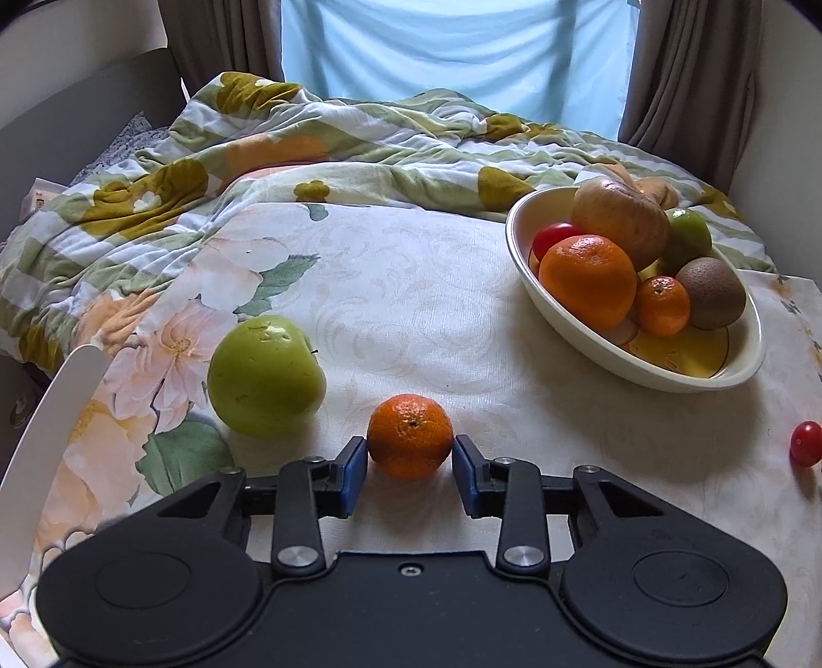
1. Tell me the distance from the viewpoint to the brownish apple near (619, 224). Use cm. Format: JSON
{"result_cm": 19.9}
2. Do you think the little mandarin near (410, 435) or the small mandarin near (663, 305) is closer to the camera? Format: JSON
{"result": "little mandarin"}
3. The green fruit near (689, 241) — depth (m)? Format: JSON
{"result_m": 0.212}
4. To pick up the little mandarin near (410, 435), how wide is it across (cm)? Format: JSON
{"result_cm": 3.3}
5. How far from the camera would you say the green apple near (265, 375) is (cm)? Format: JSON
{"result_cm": 14.5}
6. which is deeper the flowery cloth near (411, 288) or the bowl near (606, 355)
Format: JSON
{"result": "flowery cloth"}
